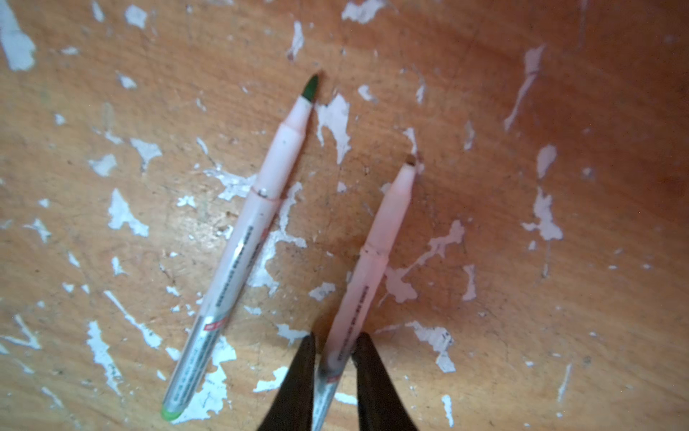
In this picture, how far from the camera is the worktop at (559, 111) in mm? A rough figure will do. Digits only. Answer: 76
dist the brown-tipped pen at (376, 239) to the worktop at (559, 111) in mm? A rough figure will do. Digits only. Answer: 69
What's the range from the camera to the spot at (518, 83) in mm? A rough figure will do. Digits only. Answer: 73
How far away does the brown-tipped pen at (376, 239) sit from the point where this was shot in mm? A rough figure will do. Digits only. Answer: 80
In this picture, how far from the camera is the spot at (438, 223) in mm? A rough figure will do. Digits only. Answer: 86
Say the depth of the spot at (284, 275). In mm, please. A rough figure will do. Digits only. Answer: 92
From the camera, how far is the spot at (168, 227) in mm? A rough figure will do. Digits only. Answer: 87
